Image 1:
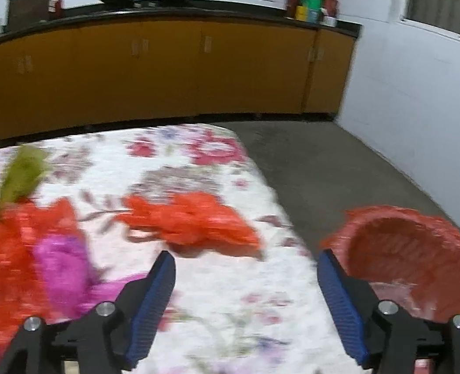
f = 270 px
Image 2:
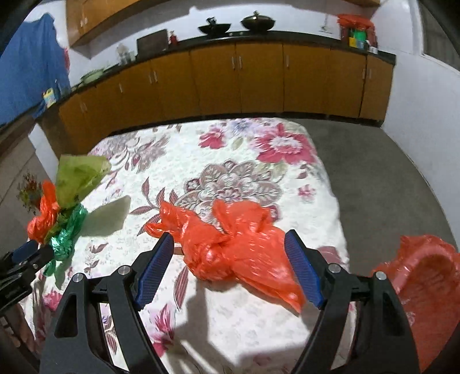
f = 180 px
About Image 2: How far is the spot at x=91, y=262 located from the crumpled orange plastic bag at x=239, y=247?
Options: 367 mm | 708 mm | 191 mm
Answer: 191 mm
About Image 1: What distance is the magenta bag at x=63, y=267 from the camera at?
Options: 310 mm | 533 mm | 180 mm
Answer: 180 mm
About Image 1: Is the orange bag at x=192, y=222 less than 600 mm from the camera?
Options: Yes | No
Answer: Yes
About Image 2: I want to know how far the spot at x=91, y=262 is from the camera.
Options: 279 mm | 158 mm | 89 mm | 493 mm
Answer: 158 mm
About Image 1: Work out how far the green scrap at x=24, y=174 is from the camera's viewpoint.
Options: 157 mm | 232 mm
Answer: 232 mm
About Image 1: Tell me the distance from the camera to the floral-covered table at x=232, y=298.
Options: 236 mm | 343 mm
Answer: 236 mm
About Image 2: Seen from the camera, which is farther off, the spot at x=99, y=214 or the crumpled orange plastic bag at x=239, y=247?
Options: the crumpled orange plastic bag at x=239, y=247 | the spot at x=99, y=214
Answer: the spot at x=99, y=214
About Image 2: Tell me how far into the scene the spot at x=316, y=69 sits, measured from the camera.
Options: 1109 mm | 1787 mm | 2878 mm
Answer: 1109 mm
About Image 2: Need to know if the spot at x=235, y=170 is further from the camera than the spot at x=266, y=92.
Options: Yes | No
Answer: No
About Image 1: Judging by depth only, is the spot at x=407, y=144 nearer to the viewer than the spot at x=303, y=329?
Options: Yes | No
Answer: No
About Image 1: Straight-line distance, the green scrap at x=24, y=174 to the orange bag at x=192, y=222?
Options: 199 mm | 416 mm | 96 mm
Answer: 199 mm
